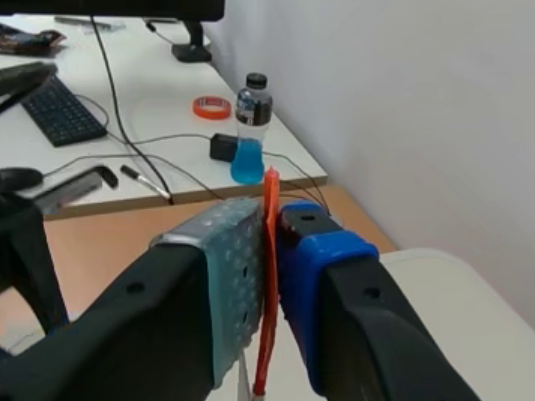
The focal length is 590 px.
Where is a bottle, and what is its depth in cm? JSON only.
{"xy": [253, 102], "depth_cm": 109.2}
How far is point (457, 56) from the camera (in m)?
0.899
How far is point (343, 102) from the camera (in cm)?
120.3
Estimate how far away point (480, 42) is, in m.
0.854
